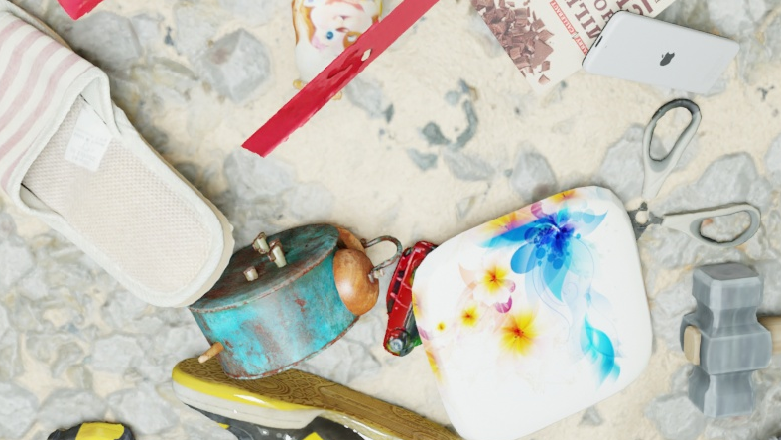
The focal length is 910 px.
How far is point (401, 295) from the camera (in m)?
0.68
